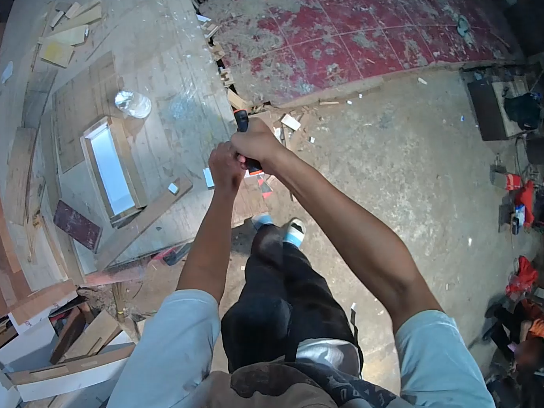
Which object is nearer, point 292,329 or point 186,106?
point 292,329

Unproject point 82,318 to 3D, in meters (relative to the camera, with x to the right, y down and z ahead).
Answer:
(-1.439, 0.882, 1.287)

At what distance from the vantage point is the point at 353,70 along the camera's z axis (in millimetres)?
1112

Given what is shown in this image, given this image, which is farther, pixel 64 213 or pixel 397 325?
pixel 64 213

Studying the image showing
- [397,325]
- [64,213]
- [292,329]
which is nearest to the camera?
[397,325]

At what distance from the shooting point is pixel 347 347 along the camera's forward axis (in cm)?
48.5

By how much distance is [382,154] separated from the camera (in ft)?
4.297

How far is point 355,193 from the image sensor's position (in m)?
1.354

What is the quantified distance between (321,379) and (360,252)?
17.4cm

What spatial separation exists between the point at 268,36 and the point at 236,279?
1.392 meters

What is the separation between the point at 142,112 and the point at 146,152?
11.3 cm

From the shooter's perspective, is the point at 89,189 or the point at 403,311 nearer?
the point at 403,311

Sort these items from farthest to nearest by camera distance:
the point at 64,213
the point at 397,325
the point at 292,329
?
the point at 64,213, the point at 292,329, the point at 397,325

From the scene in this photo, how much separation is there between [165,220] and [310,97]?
94.7 cm

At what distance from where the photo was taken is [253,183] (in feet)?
2.010

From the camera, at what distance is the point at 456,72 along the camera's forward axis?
44.33 inches

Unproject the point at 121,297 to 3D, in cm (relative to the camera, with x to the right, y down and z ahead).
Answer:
(-105.5, 66.4, 139.2)

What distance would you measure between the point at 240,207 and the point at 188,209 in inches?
5.56

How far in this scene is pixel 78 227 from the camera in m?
0.574

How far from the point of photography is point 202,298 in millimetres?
290

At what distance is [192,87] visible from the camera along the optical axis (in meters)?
0.575

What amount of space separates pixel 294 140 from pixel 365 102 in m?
0.490

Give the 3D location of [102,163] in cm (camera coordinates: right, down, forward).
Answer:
(-48.5, -12.2, 57.2)
